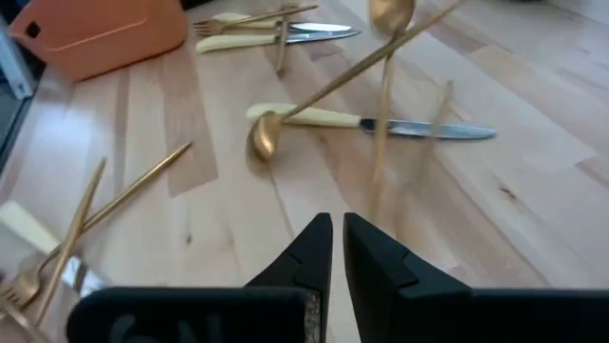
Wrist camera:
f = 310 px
The gold spoon seen at (262,138) — depth, in mm? Reply in plain English.
Looks like 267mm.
Which one is more distant from the lens: the surface at (553,47) or the surface at (585,117)? Reply in plain English.
It would be the surface at (553,47).
What's the depth to the cream-handled knife seen at (314,116), in mm? Reply in plain English.
That's 284mm.
Can you tell how far the surface at (198,154) is from the camera, in mm? Reply in plain English.
Roughly 295mm.
What's the 3D distance the gold spoon seen at (262,138) to the cream-handled knife seen at (314,116), in mm? Reply in plain English.
About 53mm apart.
How much distance separates the camera from the surface at (377,217), in mm? Reply in plain English.
The surface at (377,217) sits about 218mm away.
